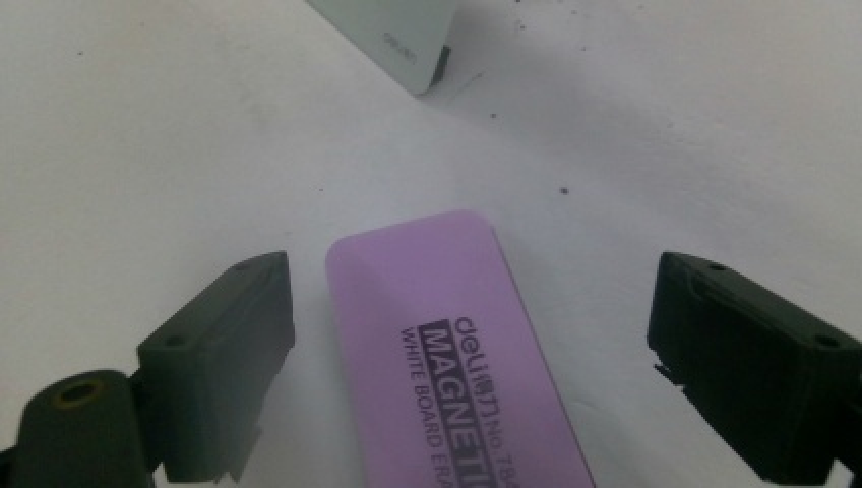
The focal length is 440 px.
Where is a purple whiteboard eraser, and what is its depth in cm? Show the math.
Location: (462, 421)
Edge pixels: (347, 382), (537, 346)
Size in pixels = √((537 − 347)² + (382 − 346)²) = 193 px
Physical size ≈ 4.9 cm
Depth = focal length × physical size / size in pixels = 440 × 4.9 / 193 = 11.2 cm
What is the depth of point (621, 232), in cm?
16.6
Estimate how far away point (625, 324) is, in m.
0.149
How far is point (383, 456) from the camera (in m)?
0.104
